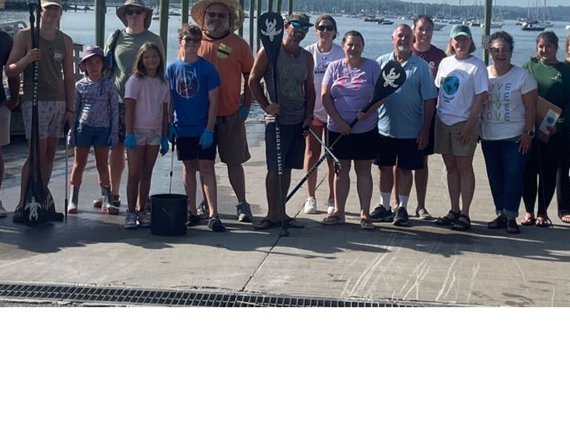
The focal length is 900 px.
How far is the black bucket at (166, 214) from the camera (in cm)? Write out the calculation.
Endpoints: (168, 193), (168, 236)
Actual size ≈ 33.4 cm
Apparent size = 236 - 193 = 43 px
Distance = focal length × actual size / apparent size = 900 × 33.4 / 43 = 699.1 cm
